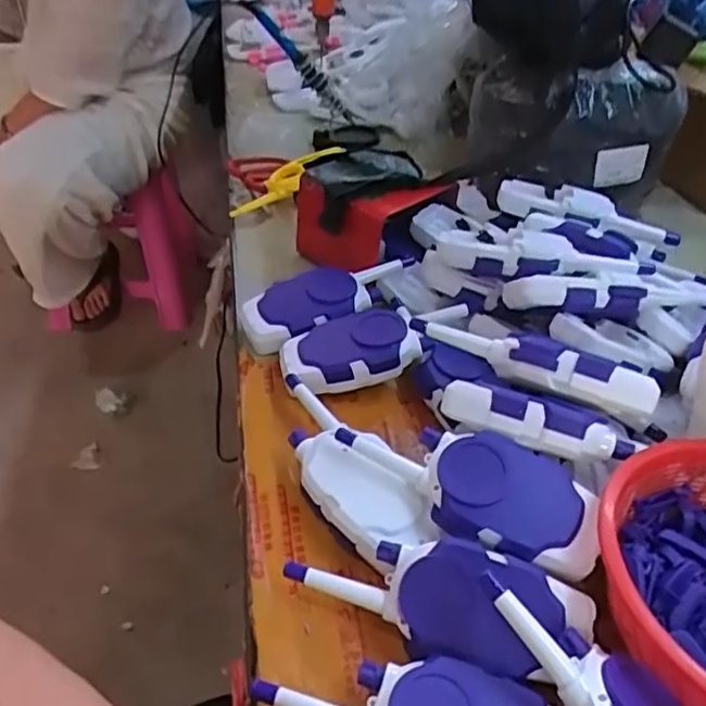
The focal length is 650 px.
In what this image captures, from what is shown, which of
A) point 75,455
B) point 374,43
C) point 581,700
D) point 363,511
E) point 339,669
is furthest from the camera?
point 75,455

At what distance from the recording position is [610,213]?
1.978 ft

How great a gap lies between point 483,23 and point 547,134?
0.551 feet

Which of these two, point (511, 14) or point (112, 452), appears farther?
point (112, 452)

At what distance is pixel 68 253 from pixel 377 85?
2.221ft

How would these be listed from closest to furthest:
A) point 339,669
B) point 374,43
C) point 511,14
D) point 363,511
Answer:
point 339,669 < point 363,511 < point 511,14 < point 374,43

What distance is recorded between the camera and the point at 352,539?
40.2 centimetres

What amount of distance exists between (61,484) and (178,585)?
0.35 m

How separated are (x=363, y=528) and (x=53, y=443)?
115.5cm

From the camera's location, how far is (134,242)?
1.73 meters

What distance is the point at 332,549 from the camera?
42.0 cm

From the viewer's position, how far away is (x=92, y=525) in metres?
1.16

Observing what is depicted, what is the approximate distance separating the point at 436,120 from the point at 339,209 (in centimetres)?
37.4

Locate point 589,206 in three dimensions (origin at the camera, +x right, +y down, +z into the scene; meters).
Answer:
(0.222, -0.138, 0.612)

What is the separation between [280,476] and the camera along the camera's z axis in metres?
0.45

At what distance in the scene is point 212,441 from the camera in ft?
4.18

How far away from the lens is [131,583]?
1100 mm

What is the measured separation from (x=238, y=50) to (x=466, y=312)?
816mm

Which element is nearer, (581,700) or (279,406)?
(581,700)

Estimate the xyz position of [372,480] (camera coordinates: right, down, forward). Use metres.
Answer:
(0.012, 0.082, 0.420)

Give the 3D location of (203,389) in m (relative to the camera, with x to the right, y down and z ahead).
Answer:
(-0.334, 0.081, 1.452)

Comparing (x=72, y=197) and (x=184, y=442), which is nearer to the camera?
(x=72, y=197)

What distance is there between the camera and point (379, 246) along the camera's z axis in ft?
2.04
